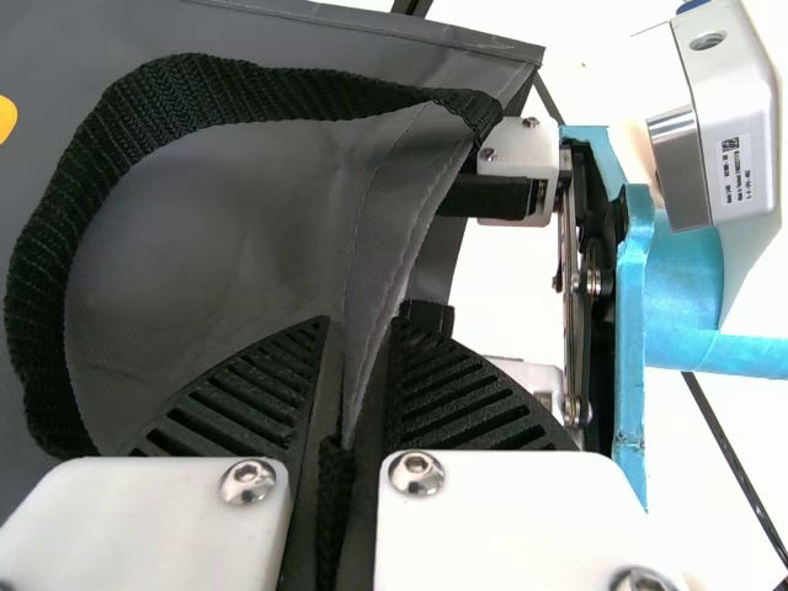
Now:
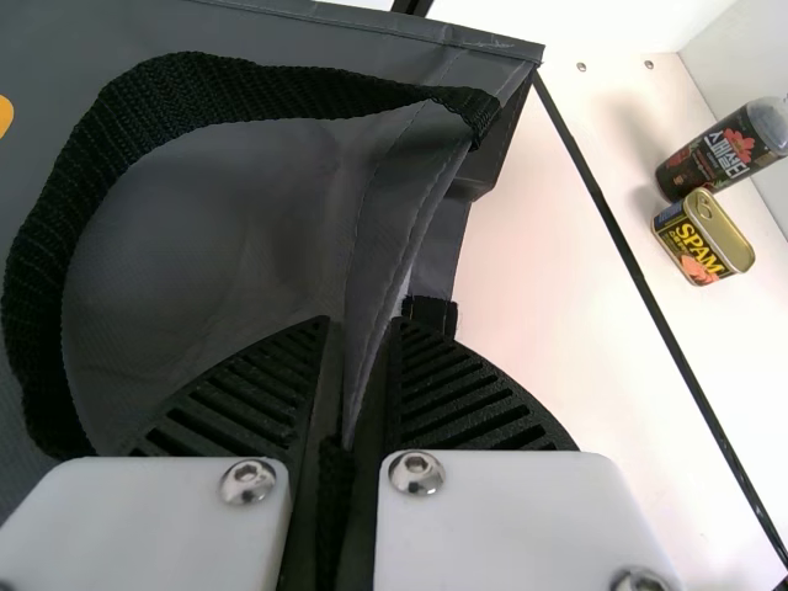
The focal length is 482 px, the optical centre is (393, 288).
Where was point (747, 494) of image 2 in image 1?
[748, 493]
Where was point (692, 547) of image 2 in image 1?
[692, 546]
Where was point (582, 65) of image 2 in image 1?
[584, 66]
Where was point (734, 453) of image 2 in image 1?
[734, 454]
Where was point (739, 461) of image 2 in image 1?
[739, 461]
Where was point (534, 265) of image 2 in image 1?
[536, 267]
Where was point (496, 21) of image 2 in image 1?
[499, 25]
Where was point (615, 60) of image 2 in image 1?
[616, 63]
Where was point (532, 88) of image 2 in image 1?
[533, 89]
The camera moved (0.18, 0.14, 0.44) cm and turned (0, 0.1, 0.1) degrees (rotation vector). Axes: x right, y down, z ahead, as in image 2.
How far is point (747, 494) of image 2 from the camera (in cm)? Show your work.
Same point in image 1: (748, 493)
Lens distortion: small
Without the rotation = (748, 493) rotated by (0, -0.1, -0.1) degrees = (747, 492)
Parallax in y = 492 − 494 = -2 px, too small to triangulate
Estimated depth ≈ 45.4 cm
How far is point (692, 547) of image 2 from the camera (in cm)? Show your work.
Same point in image 1: (692, 546)
Lens distortion: small
Without the rotation = (692, 546) rotated by (0, -0.1, -0.1) degrees = (691, 545)
Parallax in y = 545 − 547 = -2 px, too small to triangulate
Estimated depth ≈ 40.9 cm
